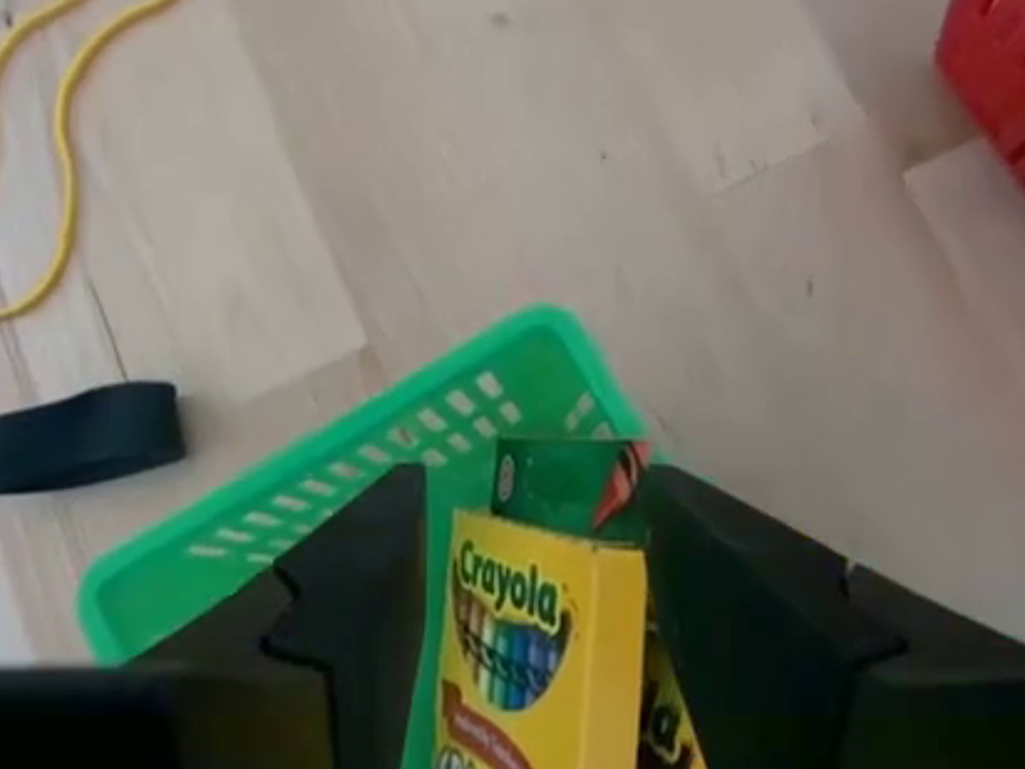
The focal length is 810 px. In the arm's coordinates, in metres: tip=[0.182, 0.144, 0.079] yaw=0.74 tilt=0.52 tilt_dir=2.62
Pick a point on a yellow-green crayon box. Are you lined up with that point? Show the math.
Yellow-green crayon box: pixel (539, 656)
Going straight down, the gripper lands at: (565, 493)
Offset right in the picture: about -0.004 m
Offset up in the picture: about -0.029 m
Picture right, in the arm's axes = (cos(yaw), sin(yaw)) = (cos(0.74), sin(0.74)) = (0.738, 0.674)
Picture up, in the arm's axes = (-sin(yaw), cos(yaw)) = (-0.674, 0.738)
Move = offset right * picture right + offset up * picture up = -0.004 * (0.738, 0.674) + (-0.029) * (-0.674, 0.738) = (0.017, -0.024) m
Goal = tip + move = (0.182, 0.144) + (0.017, -0.024) = (0.199, 0.120) m
Distance to move = sqrt(0.017^2 + (-0.024)^2) = 0.029 m
Lined up (within 0.02 m)? 0.029 >= 0.02, so no
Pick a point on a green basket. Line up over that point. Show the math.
Green basket: pixel (524, 383)
Going straight down, the gripper lands at: (565, 493)
Offset right in the picture: about -0.009 m
Offset up in the picture: about 0.023 m
Picture right, in the arm's axes = (cos(yaw), sin(yaw)) = (cos(0.74), sin(0.74)) = (0.738, 0.674)
Picture up, in the arm's axes = (-sin(yaw), cos(yaw)) = (-0.674, 0.738)
Move = offset right * picture right + offset up * picture up = -0.009 * (0.738, 0.674) + 0.023 * (-0.674, 0.738) = (-0.022, 0.011) m
Goal = tip + move = (0.182, 0.144) + (-0.022, 0.011) = (0.160, 0.155) m
Distance to move = sqrt((-0.022)^2 + 0.011^2) = 0.025 m
Lined up before the move (within 0.02 m)? 0.025 >= 0.02, so no
